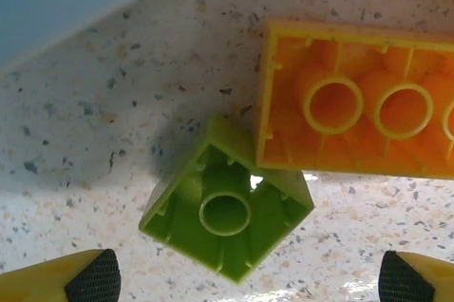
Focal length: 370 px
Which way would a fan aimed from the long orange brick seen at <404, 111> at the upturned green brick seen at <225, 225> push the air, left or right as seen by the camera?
left
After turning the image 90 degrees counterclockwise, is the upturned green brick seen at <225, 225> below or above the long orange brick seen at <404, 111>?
below
